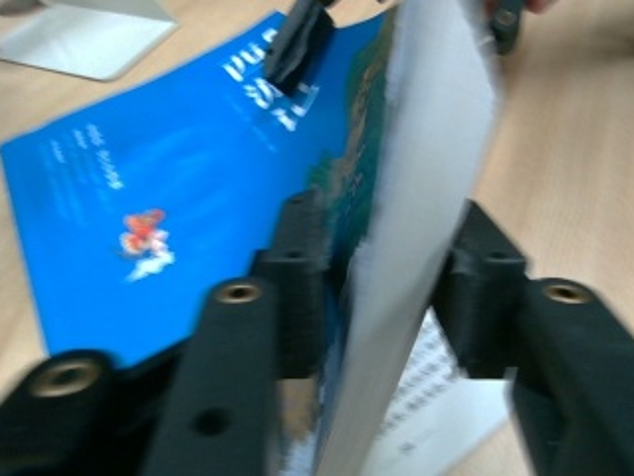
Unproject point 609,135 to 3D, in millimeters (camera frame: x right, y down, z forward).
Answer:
(166, -58, 231)

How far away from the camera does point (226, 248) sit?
177mm

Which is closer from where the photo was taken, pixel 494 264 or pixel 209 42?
pixel 494 264

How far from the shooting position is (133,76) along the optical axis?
1.041 feet

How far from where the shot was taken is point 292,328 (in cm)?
8.5

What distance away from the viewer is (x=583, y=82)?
0.858ft

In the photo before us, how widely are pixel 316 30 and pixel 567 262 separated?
154mm

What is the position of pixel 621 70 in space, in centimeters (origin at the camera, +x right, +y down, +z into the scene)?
(19.8, -10.9, 26.5)

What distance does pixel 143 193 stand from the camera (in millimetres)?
200

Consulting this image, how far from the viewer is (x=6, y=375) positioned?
188mm

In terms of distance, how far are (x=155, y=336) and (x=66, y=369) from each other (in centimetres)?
9.9

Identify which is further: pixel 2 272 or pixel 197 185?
pixel 2 272

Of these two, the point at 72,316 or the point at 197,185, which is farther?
the point at 197,185

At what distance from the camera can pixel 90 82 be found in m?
0.318

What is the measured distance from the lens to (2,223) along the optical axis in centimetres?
24.2

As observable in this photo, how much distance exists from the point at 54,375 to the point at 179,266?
113mm

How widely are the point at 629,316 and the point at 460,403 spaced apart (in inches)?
3.25

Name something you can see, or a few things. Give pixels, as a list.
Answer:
- raised block (413, 199)
